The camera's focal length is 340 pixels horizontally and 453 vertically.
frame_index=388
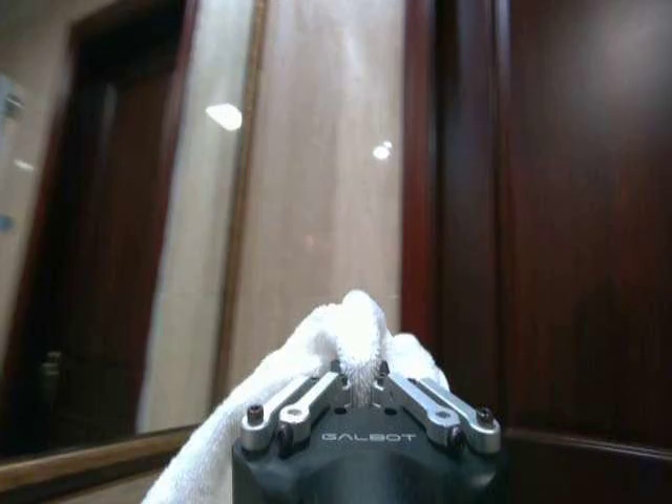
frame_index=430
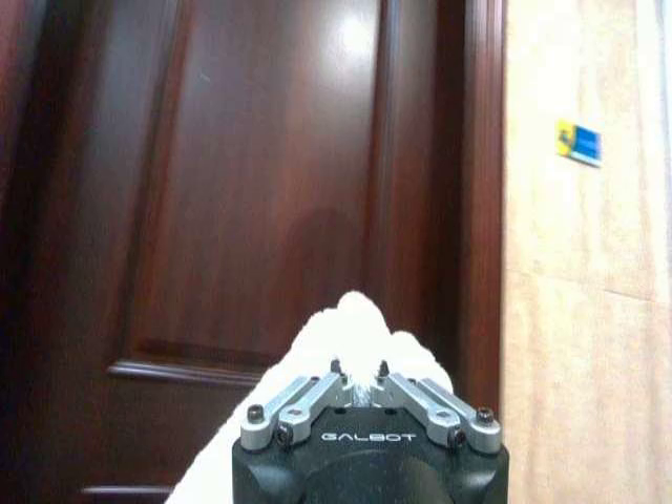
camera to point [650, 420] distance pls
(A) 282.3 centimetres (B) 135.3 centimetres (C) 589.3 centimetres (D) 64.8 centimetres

D

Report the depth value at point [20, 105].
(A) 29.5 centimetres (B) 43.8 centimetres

B

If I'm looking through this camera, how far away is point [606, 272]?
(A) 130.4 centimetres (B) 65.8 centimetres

B

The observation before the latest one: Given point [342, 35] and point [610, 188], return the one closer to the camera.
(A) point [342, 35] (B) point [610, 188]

B

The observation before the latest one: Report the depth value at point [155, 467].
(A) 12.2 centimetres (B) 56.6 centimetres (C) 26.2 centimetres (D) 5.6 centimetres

B

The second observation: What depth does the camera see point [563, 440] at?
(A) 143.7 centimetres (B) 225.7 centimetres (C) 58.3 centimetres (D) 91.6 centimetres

C

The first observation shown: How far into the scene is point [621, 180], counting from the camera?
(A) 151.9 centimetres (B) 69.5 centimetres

B

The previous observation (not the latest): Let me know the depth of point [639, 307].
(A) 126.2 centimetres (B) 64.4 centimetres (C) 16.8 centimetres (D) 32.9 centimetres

B

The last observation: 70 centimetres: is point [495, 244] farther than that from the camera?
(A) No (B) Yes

A

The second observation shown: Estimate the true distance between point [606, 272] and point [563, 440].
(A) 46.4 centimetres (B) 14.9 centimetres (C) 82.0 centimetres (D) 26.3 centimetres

D

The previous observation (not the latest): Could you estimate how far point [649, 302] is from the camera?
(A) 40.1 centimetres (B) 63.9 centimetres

B

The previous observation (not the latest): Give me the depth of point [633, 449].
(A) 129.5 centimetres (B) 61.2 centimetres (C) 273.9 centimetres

B

